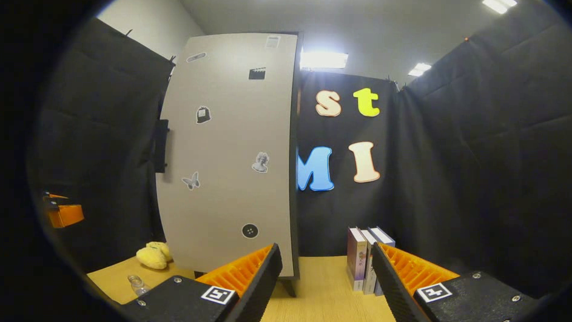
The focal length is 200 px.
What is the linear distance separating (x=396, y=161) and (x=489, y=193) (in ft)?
2.125

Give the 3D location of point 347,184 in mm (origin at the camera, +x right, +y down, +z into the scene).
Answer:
(354, 157, 1077)

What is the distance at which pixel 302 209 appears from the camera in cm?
107.8

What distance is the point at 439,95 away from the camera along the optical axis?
0.742m

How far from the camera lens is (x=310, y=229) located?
3.411 feet

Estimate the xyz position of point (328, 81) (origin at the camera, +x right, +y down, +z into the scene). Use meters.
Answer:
(0.294, -0.675, 1.321)

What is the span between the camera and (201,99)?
0.424 m

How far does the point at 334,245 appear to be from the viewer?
985mm

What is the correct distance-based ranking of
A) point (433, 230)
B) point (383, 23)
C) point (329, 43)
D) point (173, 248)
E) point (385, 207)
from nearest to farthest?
point (173, 248), point (433, 230), point (385, 207), point (383, 23), point (329, 43)

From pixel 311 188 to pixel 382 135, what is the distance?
0.609m

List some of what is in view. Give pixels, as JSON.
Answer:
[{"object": "small yellow soft toy", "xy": [153, 254]}]

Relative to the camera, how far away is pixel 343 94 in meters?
1.280

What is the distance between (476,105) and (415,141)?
0.466 metres

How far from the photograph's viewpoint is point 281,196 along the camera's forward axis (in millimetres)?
409

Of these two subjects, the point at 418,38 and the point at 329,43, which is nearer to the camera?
the point at 418,38

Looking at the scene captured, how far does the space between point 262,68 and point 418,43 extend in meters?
2.932

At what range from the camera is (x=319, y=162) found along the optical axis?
1139mm

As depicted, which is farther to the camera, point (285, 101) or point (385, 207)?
point (385, 207)
